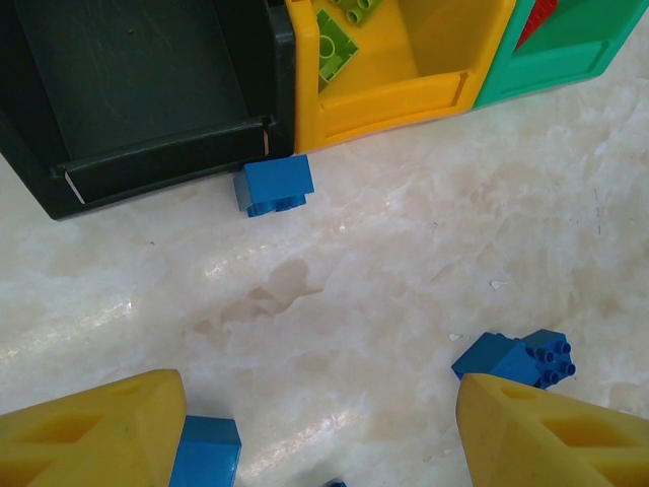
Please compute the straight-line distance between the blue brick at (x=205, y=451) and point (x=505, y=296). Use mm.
I get 229 mm.
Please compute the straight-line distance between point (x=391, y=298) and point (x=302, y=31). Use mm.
I get 170 mm.
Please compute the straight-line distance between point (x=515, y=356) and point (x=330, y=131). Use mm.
I get 188 mm.
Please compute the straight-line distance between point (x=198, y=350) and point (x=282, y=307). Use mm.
I get 54 mm.
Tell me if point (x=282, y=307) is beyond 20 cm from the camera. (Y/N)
Y
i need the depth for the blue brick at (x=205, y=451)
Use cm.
19.8 cm or so.
